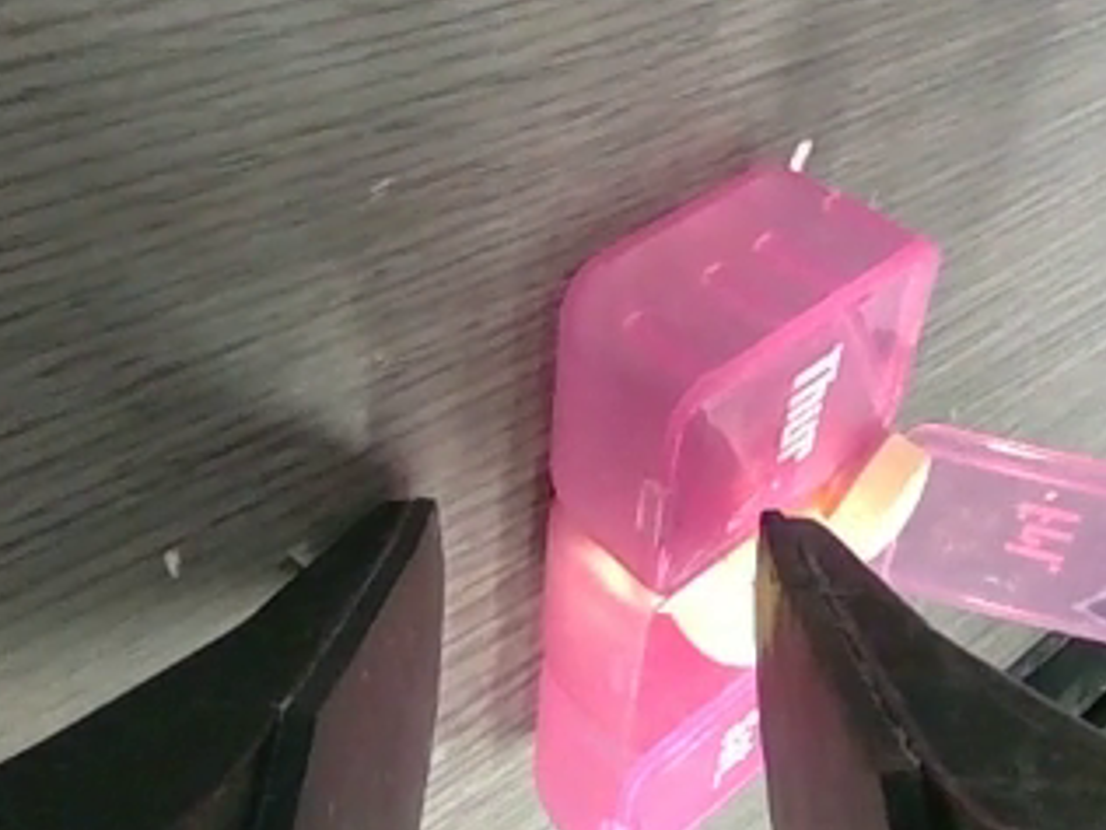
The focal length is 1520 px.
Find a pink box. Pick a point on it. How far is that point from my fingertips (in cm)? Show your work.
Where the fingertips would meet: at (582, 530), depth ≈ 14.9 cm
Pink box: at (743, 313), depth ≈ 13.9 cm
Ahead = object depth - fingertip depth = 13.9 - 14.9 = -1.0 cm
Right of the fingertips ≈ 1.5 cm
Down from the fingertips ≈ -2.1 cm
Straight-line distance = √(ahead² + right² + down²) = √((-1.0)² + 1.5² + (-2.1)²) = 2.8 cm
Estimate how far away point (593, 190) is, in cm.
14.3
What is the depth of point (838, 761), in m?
0.091
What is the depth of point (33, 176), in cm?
9.8
